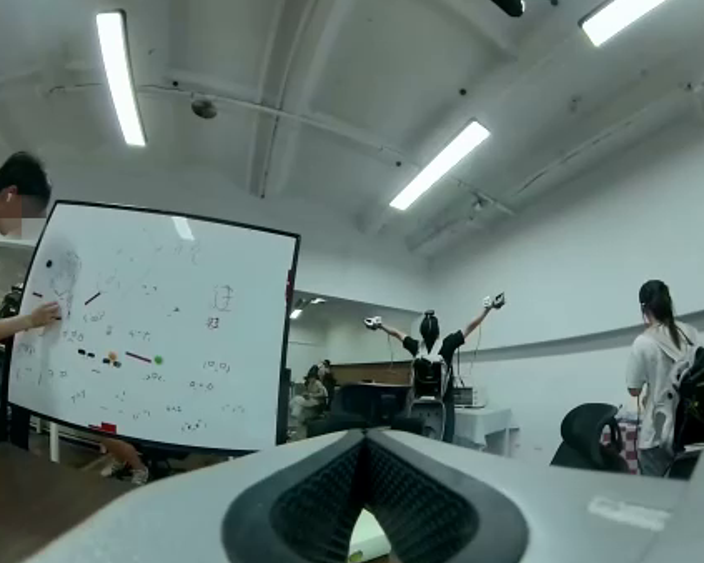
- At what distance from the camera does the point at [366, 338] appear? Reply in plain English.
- About 538 centimeters from the camera.
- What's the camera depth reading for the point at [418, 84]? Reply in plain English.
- It's about 191 centimeters away.
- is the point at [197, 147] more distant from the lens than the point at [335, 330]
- No
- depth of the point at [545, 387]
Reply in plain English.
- Depth: 207 centimeters.
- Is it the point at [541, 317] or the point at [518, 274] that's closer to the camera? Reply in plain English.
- Pretty sure it's the point at [541, 317].
